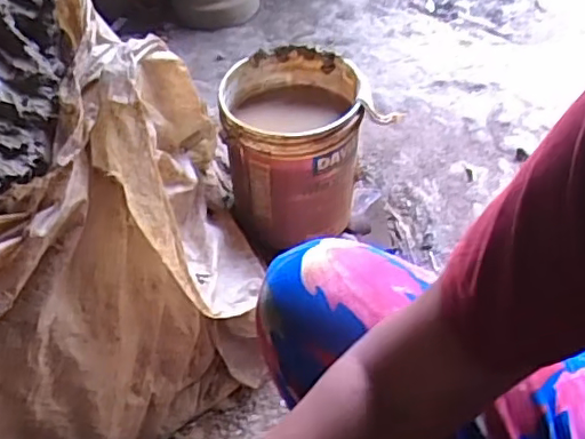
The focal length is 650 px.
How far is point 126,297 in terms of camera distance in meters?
0.60

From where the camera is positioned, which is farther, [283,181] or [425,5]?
[425,5]

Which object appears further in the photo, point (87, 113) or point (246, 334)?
point (246, 334)

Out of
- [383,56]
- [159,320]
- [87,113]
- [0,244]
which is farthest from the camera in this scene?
[383,56]

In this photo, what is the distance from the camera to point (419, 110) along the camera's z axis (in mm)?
1029

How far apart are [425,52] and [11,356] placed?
2.935 feet

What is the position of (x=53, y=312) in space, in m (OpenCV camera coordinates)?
(-0.189, 0.073, 0.506)

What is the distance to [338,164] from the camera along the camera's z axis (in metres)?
0.76

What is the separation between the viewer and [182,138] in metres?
0.75

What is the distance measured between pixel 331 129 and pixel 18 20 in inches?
13.22

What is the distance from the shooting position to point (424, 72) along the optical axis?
3.562ft

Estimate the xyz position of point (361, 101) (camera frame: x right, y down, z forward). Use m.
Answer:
(0.076, -0.131, 0.727)

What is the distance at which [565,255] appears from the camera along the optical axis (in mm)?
310

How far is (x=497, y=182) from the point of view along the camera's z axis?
95.9cm

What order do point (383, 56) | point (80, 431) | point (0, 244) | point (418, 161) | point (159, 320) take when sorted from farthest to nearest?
point (383, 56) > point (418, 161) > point (159, 320) > point (80, 431) > point (0, 244)

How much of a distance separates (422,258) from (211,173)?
0.32 m

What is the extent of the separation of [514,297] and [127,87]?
0.33 m

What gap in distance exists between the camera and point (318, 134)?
2.334 feet

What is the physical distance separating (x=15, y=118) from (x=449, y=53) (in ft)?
2.75

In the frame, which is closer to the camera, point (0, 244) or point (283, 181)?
point (0, 244)

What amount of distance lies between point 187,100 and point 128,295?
8.35 inches

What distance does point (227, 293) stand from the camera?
69.0 centimetres

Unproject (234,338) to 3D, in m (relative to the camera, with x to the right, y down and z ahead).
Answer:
(-0.070, 0.145, 0.786)
